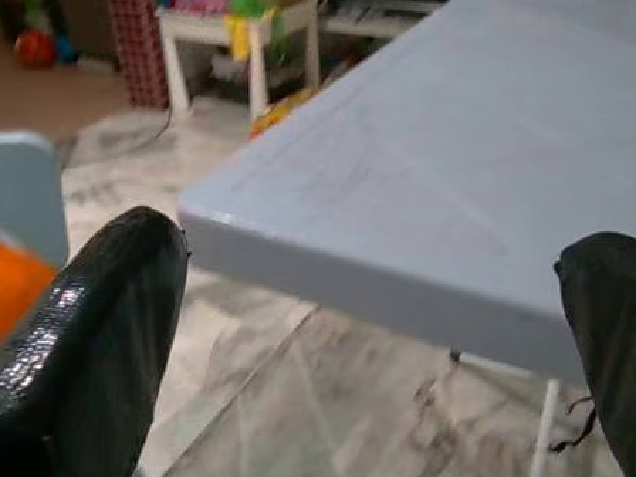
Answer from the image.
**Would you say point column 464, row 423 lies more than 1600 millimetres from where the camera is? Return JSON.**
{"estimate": false}

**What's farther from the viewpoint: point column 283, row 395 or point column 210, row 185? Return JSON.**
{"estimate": "point column 283, row 395"}

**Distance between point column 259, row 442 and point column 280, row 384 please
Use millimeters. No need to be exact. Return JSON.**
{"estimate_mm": 138}

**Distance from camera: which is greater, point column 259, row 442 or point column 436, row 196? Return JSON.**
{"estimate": "point column 259, row 442"}

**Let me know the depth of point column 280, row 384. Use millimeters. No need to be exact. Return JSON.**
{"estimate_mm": 1155}

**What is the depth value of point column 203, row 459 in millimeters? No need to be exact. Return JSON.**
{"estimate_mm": 1019}

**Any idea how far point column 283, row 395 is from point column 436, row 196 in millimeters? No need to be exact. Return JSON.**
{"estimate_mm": 871}

